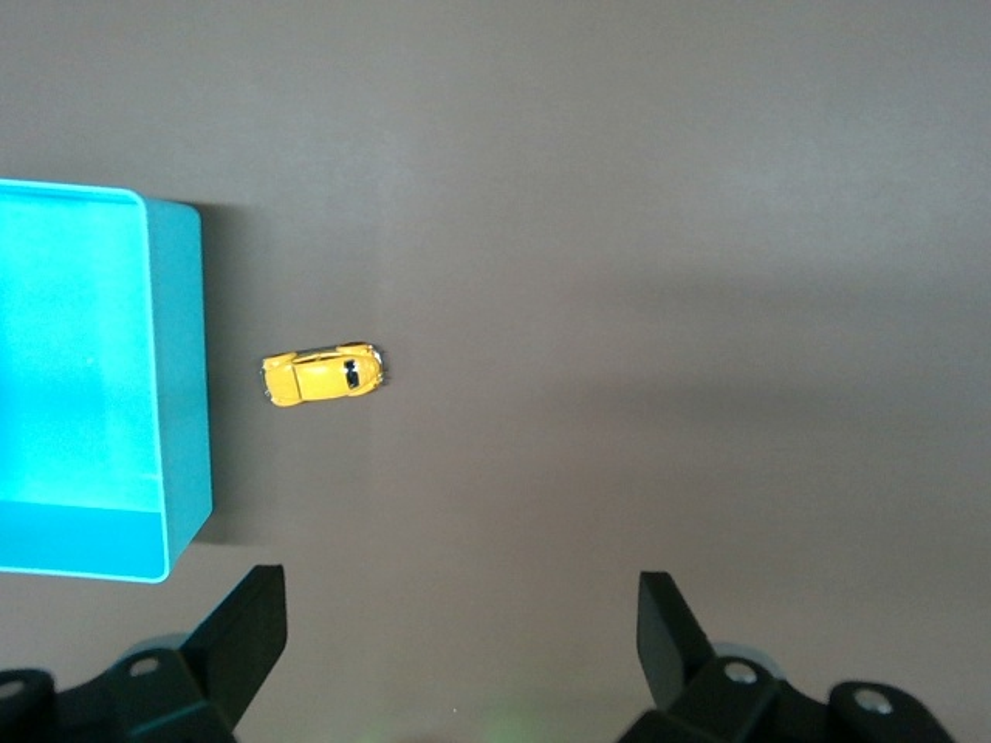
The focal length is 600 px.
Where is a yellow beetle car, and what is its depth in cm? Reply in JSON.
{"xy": [349, 370], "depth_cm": 54.0}
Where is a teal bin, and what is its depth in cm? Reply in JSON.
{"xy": [104, 437], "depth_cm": 57.9}
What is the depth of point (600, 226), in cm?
52.8
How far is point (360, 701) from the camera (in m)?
0.65
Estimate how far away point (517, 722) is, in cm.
65.7
